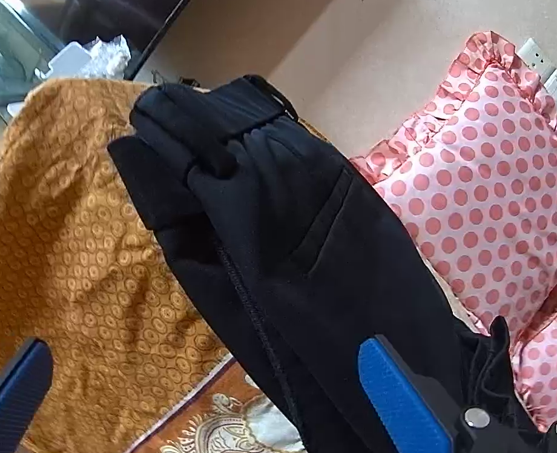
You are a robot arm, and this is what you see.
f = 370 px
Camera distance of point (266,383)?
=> 14.6 cm
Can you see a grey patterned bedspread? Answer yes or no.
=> no
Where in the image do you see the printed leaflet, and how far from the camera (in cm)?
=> no printed leaflet visible
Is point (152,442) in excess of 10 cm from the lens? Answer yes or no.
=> yes
